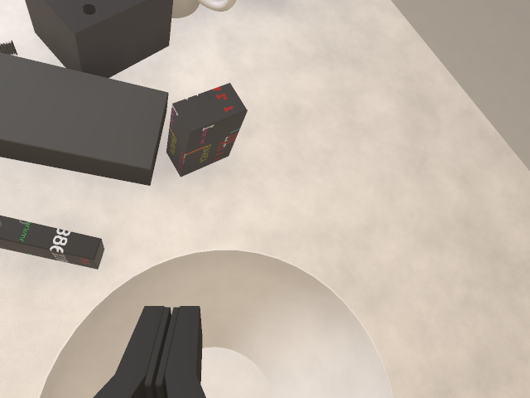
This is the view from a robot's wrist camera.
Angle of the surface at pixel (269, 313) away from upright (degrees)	41°
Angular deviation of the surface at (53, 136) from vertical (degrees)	90°
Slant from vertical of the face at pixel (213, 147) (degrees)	0°
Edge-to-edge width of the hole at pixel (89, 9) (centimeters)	1.1 cm
